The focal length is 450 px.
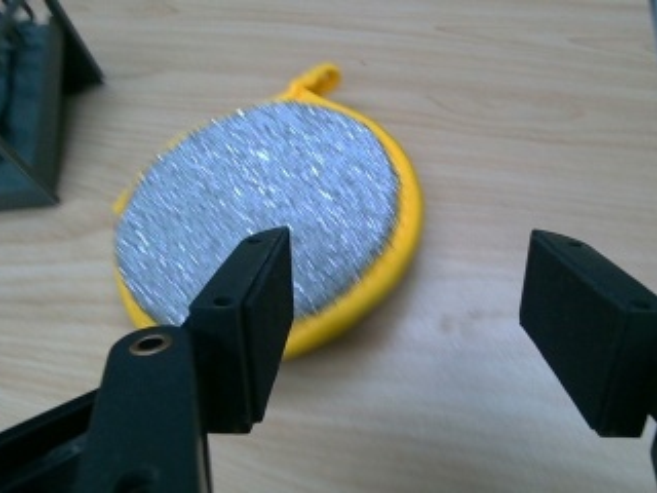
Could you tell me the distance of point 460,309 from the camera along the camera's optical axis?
16.4cm

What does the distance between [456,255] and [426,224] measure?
19 mm

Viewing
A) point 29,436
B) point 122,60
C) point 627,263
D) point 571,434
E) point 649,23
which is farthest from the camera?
point 122,60

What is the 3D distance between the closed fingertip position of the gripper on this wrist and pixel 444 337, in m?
0.059

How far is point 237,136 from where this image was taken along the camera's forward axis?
18.6 centimetres

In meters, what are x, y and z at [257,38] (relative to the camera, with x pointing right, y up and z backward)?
(-0.042, 0.127, -0.276)

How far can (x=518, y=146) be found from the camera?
201 millimetres

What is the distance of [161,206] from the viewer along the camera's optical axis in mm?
172

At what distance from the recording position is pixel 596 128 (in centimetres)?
20.0

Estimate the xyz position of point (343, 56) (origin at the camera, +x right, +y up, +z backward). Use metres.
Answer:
(0.009, 0.109, -0.255)

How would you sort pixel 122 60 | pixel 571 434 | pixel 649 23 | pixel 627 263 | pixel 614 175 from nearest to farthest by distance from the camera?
pixel 571 434
pixel 627 263
pixel 614 175
pixel 649 23
pixel 122 60

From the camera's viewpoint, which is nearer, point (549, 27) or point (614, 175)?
point (614, 175)

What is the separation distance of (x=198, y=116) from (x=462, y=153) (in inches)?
5.51

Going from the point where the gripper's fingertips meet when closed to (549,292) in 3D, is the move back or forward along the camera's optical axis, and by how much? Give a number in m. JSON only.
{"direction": "back", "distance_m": 0.028}

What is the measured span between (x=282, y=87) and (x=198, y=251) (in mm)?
127

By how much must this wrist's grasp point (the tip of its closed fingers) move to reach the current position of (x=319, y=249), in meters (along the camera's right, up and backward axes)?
(-0.022, 0.005, -0.040)

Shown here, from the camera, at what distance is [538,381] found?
0.478 feet

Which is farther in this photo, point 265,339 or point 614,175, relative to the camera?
point 614,175

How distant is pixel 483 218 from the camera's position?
0.183 meters

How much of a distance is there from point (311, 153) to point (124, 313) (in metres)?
0.097

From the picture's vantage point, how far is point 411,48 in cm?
25.1

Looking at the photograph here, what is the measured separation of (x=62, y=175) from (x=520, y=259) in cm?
22.0

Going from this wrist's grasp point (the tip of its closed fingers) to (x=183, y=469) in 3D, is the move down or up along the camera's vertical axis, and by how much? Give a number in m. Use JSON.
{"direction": "down", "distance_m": 0.016}

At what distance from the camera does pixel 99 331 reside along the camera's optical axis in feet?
0.597

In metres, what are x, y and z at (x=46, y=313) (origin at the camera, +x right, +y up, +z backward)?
(-0.113, -0.027, -0.190)

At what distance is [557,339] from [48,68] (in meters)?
0.255

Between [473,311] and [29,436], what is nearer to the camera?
[29,436]
